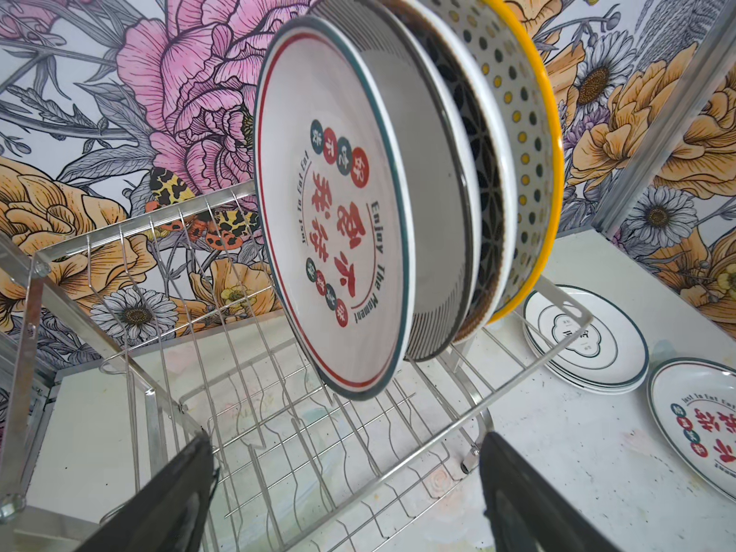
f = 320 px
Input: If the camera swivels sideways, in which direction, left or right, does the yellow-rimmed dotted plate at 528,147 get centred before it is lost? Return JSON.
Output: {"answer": "right"}
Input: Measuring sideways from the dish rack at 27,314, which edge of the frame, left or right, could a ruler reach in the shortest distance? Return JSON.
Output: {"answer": "left"}
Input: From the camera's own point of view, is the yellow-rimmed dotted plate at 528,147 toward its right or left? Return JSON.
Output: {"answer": "right"}
